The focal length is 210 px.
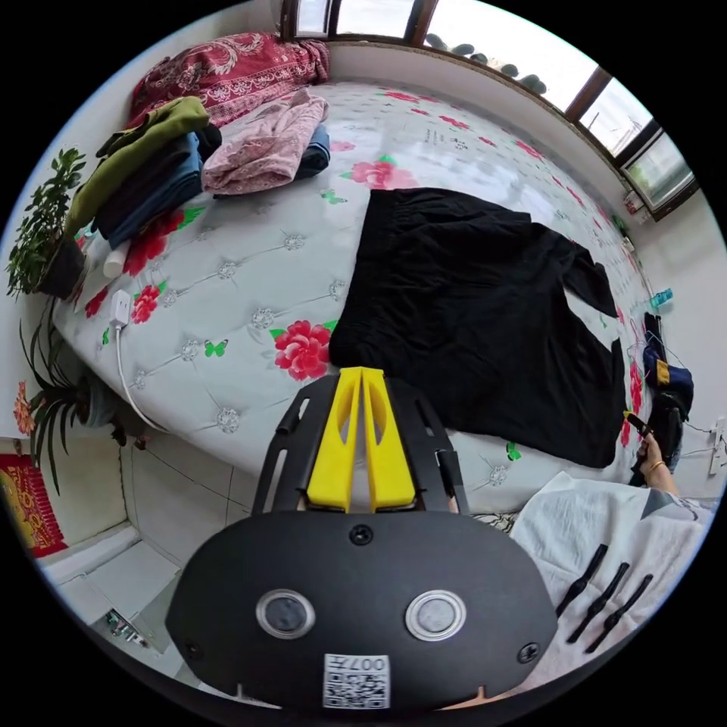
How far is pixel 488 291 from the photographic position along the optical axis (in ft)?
0.959

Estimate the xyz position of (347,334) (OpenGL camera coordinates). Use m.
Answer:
(-0.022, 0.045, -0.258)

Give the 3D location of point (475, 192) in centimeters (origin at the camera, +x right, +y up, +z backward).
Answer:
(26.1, 42.2, -35.9)

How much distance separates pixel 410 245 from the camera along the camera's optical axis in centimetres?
29.0

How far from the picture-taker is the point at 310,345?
26.3cm

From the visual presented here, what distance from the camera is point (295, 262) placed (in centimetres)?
28.0

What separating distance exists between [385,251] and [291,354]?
0.667 ft

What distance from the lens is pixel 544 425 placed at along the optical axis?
0.873 ft

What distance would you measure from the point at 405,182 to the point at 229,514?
1.511 m

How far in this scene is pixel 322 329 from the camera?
269mm

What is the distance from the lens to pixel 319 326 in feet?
0.882

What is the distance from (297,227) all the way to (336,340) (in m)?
0.212

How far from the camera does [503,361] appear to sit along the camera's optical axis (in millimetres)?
275

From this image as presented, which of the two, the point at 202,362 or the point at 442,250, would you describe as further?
the point at 442,250

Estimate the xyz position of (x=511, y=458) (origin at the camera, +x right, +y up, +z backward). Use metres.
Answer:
(0.218, -0.131, -0.257)

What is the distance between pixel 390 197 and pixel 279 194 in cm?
20.8

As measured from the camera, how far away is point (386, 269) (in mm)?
284

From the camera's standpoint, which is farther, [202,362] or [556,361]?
[556,361]

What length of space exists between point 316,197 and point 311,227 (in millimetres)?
85
